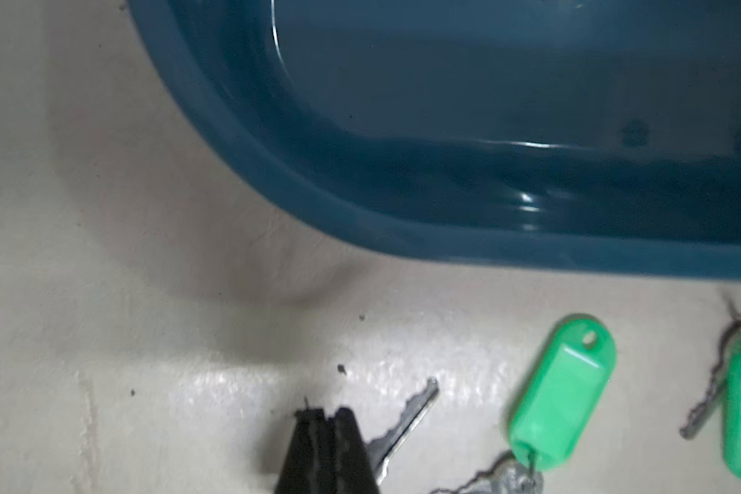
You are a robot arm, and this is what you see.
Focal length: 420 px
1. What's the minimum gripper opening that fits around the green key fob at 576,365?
approximately 2.2 centimeters
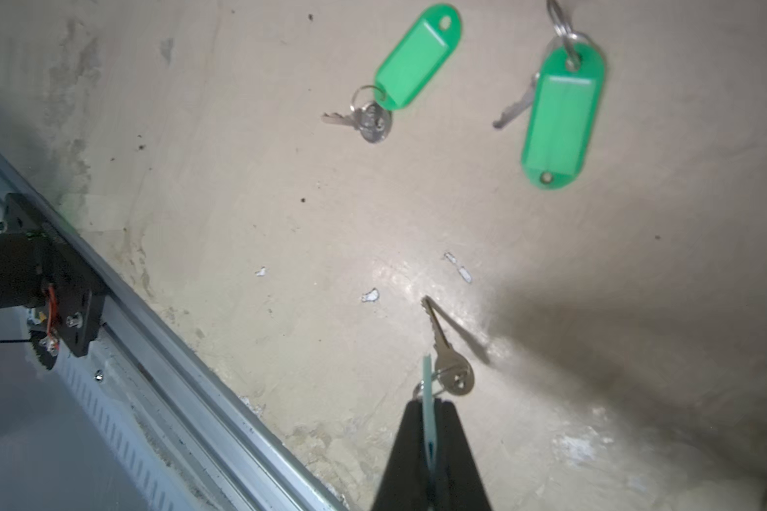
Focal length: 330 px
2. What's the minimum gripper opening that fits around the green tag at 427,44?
approximately 2.2 centimeters
